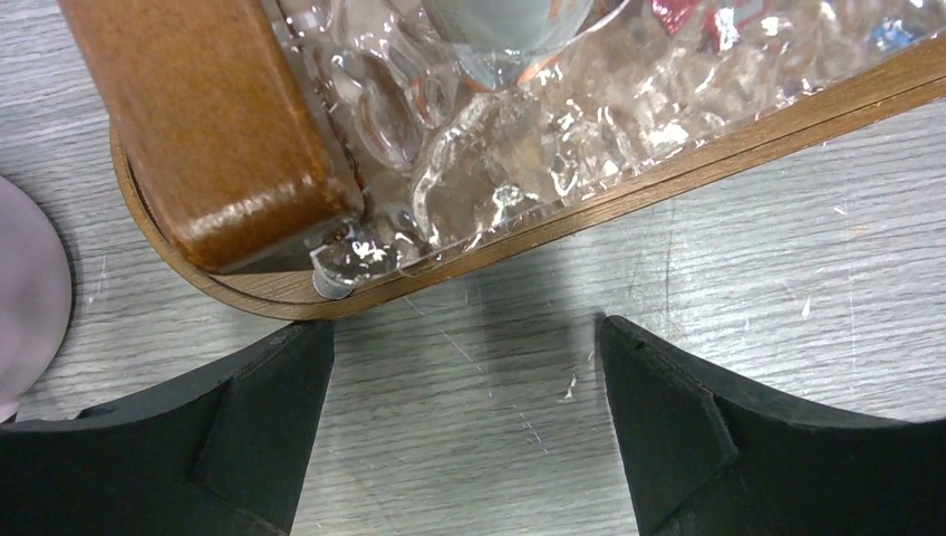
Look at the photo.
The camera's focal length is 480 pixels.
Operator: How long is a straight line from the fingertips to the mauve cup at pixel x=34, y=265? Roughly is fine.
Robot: about 13 centimetres
